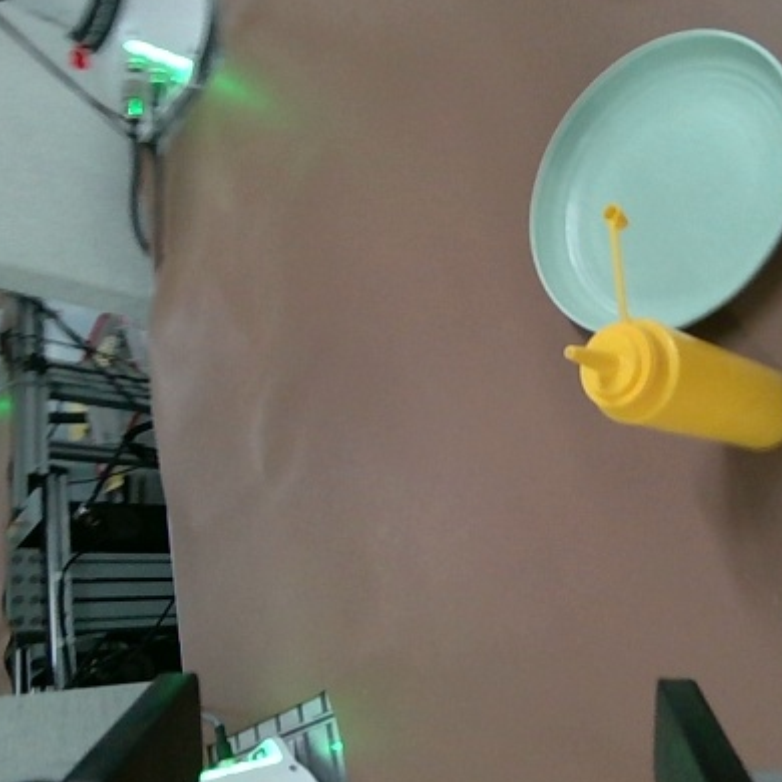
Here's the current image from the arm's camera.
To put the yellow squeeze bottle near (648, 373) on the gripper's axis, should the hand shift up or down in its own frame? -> up
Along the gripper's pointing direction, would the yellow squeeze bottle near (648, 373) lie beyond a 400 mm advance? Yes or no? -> no
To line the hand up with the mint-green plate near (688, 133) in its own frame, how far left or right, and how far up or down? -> 14.5 cm right / 20.1 cm up
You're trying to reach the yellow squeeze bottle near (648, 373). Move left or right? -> right
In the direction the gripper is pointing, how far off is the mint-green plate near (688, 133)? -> 36.2 cm
